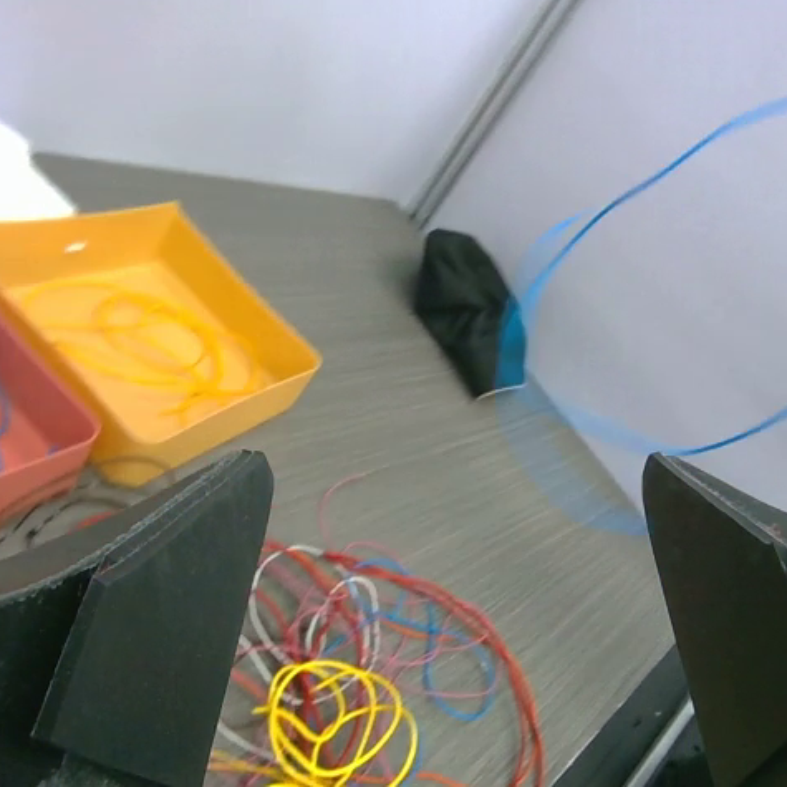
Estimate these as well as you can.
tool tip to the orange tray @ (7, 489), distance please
32 cm
